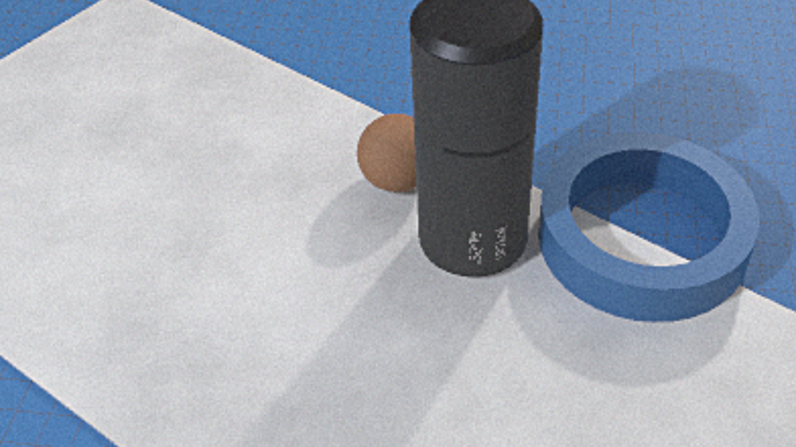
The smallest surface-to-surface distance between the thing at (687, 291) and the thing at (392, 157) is 2.2 in.
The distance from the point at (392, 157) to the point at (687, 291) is 6.0 in.
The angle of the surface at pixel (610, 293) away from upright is 0 deg.
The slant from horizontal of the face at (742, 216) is 1 deg.
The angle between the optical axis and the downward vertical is 43 deg.
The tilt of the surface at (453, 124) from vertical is 0 deg.
